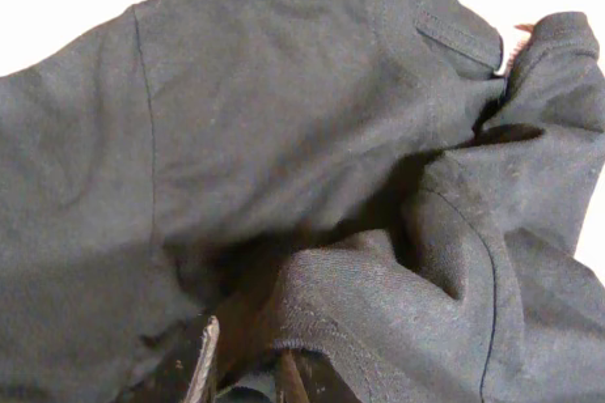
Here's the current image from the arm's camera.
Is the grey garment at <282, 109> left or right of the gripper, and by how much in centimeters? Number only. Positive means right.
1.7
What distance is the grey garment at <282, 109> from the camera at in centimeters? Number only.
22.2
Is the grey garment at <282, 109> higher or lower than the gripper's aim point in the wrist camera, and by what distance in centimeters? Number only. Positive means down.
-1.2
